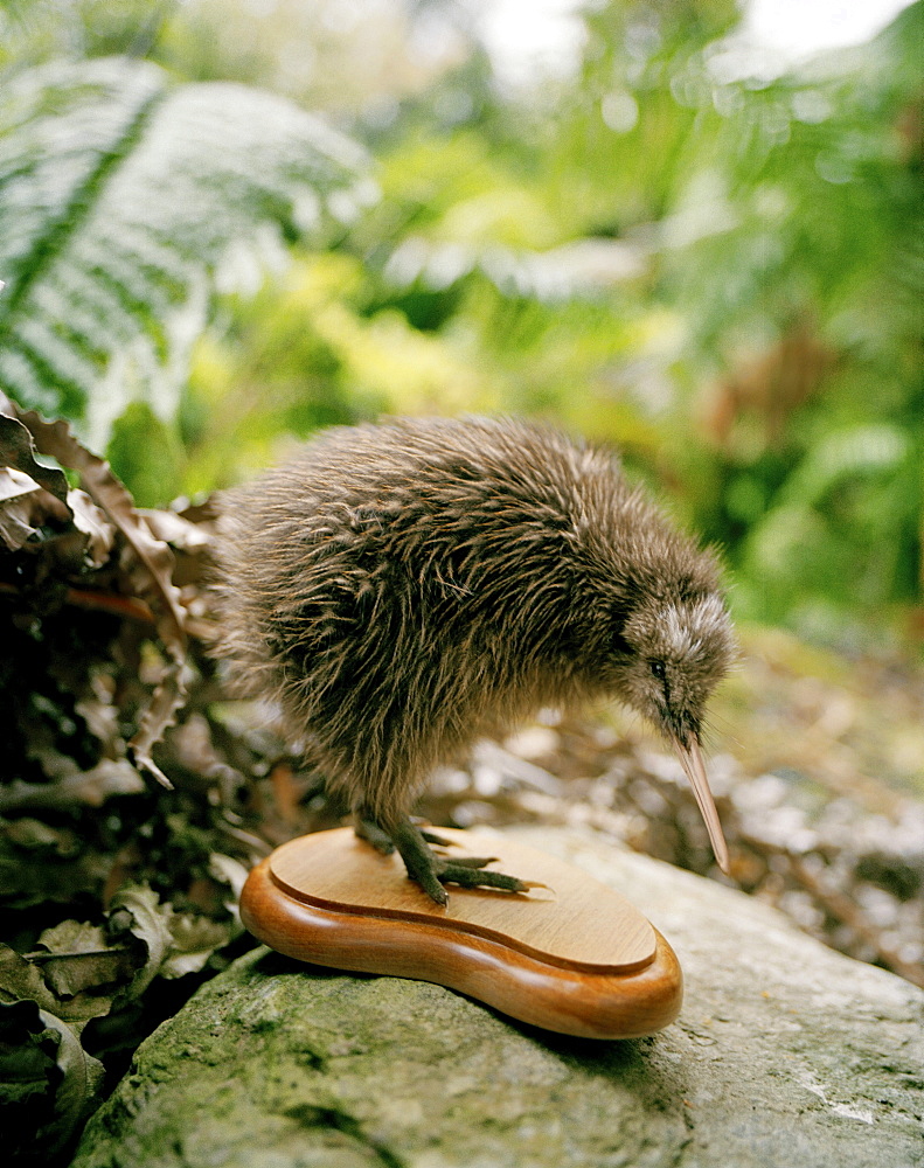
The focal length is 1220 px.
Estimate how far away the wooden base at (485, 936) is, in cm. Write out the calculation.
Edge pixels: (248, 875), (682, 998)
Actual span ≈ 16.0 cm
Span in the image = √((682 - 248)² + (998 - 875)²) = 451 px
Distance from the camera = focal length · actual span / span in the image = 1220 · 16.0 / 451 = 43.3 cm
